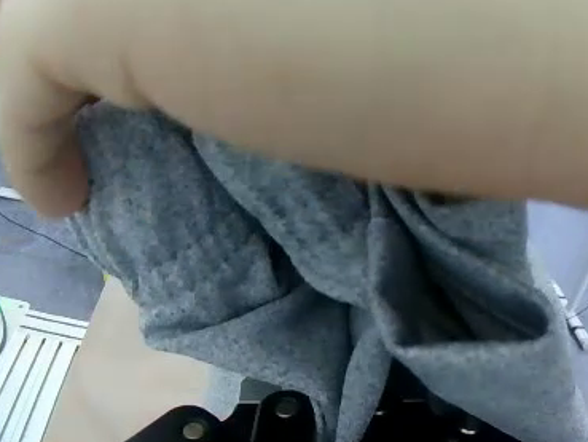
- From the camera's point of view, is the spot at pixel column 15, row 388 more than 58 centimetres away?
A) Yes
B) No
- A
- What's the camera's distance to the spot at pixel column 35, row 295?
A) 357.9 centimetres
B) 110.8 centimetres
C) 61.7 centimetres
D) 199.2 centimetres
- D
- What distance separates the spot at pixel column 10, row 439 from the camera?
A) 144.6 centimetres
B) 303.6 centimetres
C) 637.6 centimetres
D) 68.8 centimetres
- D
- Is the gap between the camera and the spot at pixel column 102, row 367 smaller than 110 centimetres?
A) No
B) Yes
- B
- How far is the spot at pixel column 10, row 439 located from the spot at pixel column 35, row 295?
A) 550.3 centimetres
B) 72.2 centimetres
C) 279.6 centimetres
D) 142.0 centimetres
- D
